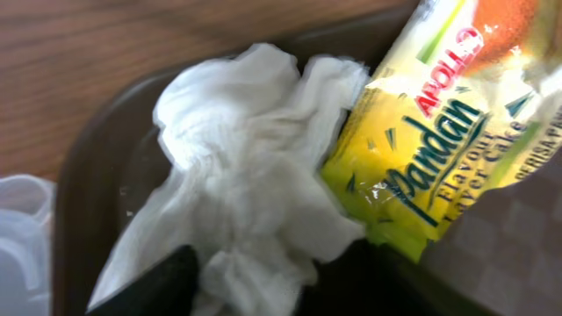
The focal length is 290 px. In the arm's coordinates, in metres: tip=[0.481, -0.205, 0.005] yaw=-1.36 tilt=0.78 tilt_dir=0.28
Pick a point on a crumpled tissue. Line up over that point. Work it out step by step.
Crumpled tissue: pixel (255, 175)
Spot straight below the gripper: (280, 259)
Gap right in the picture: about -0.006 m
Gap up in the picture: about 0.024 m
Picture right, in the arm's axes = (cos(yaw), sin(yaw)) = (cos(-1.36), sin(-1.36)) = (0.209, -0.978)
Picture up, in the arm's axes = (-sin(yaw), cos(yaw)) = (0.978, 0.209)
Move = gap right * picture right + gap up * picture up = -0.006 * (0.209, -0.978) + 0.024 * (0.978, 0.209) = (0.022, 0.011) m
New position = tip + move = (0.481, -0.205) + (0.022, 0.011) = (0.503, -0.194) m
Length of the move = sqrt(0.022^2 + 0.011^2) = 0.025 m
Already lined up (within 0.02 m)? 0.025 >= 0.02, so no
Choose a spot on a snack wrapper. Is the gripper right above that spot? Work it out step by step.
Snack wrapper: pixel (439, 132)
Spot straight below the gripper: (280, 259)
Gap right in the picture: about 0.053 m
Gap up in the picture: about 0.040 m
Picture right, in the arm's axes = (cos(yaw), sin(yaw)) = (cos(-1.36), sin(-1.36)) = (0.209, -0.978)
Picture up, in the arm's axes = (-sin(yaw), cos(yaw)) = (0.978, 0.209)
Move = gap right * picture right + gap up * picture up = 0.053 * (0.209, -0.978) + 0.040 * (0.978, 0.209) = (0.050, -0.043) m
New position = tip + move = (0.481, -0.205) + (0.050, -0.043) = (0.531, -0.248) m
Length of the move = sqrt(0.050^2 + (-0.043)^2) = 0.066 m
Lined up (within 0.02 m)? 0.066 >= 0.02, so no
